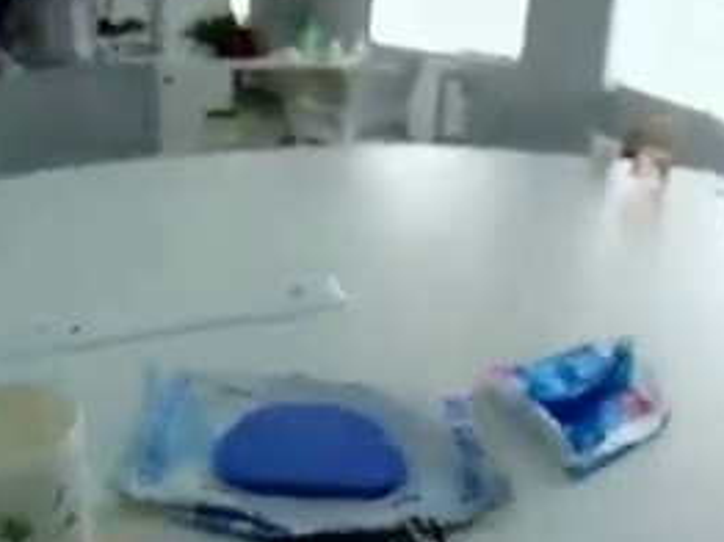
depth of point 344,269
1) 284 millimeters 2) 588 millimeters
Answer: 2
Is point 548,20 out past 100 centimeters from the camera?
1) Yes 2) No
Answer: 1
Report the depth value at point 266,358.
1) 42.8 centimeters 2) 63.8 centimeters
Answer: 1
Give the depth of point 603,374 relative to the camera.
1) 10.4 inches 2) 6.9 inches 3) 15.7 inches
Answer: 3
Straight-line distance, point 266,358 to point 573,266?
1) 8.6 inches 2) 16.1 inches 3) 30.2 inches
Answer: 2
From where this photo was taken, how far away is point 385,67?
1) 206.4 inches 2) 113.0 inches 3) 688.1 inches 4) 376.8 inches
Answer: 2
